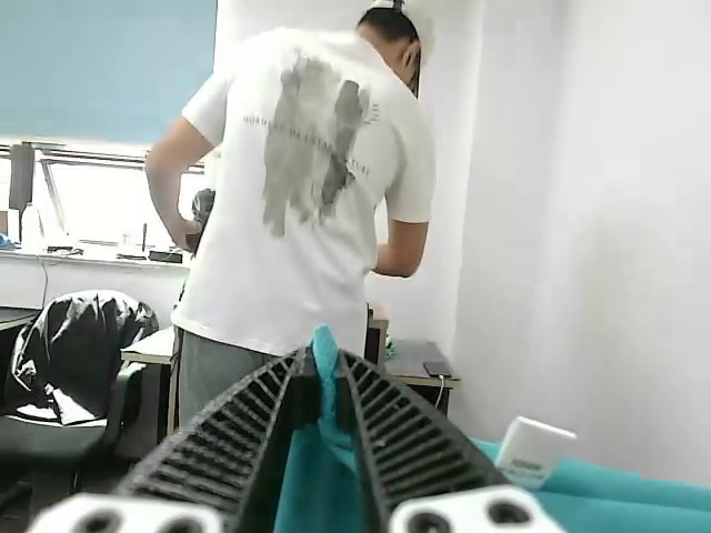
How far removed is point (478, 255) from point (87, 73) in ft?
5.325

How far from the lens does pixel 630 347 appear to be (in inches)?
44.24

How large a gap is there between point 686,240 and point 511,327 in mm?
688

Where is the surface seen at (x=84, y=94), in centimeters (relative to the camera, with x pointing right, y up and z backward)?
(-99.8, 64.5, -196.2)

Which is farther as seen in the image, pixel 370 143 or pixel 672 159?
pixel 672 159

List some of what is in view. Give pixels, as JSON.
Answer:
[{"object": "teal shirt", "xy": [322, 466]}]

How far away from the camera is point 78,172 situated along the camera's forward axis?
1977 mm

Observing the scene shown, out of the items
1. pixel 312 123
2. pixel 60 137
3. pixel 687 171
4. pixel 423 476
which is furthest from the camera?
pixel 60 137

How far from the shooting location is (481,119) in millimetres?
1732

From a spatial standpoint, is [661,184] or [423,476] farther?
[661,184]

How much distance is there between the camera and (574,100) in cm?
135.4

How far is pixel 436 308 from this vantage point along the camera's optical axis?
194.6 centimetres

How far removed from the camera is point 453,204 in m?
1.852

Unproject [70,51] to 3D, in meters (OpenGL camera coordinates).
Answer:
(-1.045, 0.806, -1.943)

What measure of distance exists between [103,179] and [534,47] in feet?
5.267

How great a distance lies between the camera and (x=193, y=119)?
905 mm

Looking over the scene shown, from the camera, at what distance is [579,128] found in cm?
133.7

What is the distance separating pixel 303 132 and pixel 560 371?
39.60 inches
